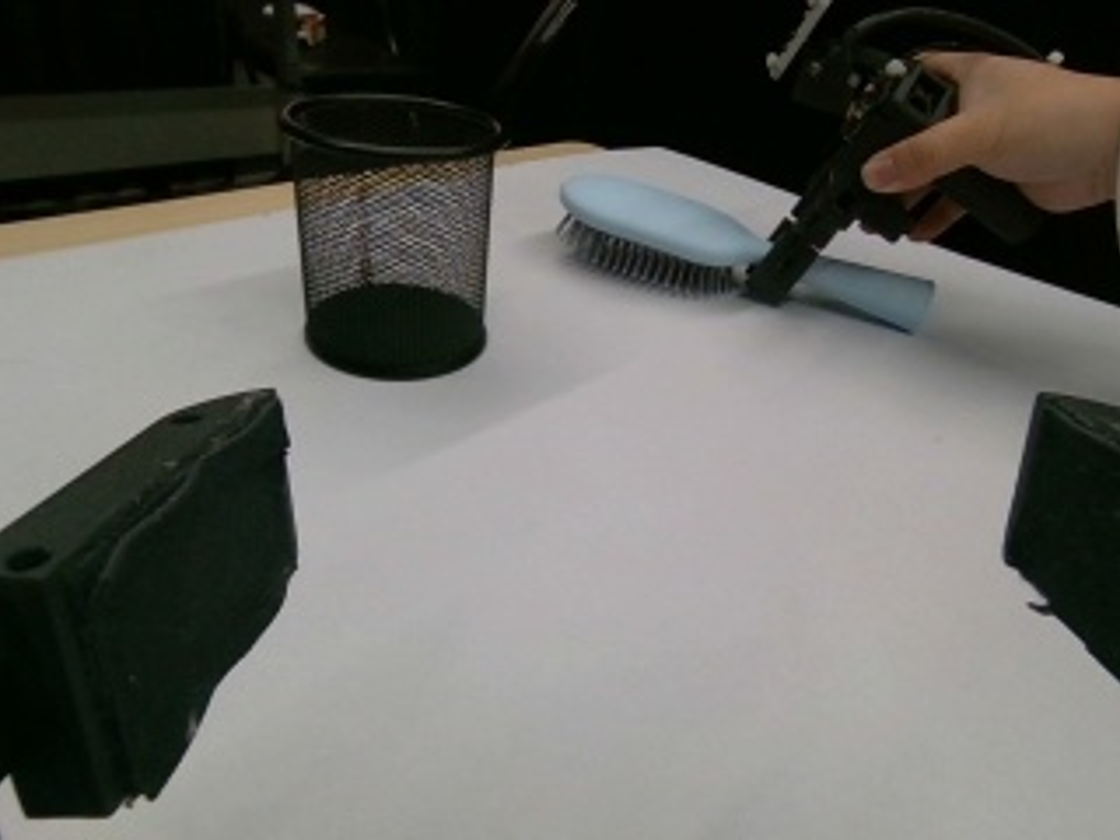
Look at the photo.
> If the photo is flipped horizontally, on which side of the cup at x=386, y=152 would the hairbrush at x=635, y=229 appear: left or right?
Left.
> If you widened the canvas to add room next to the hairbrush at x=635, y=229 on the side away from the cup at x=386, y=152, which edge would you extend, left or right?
Right.
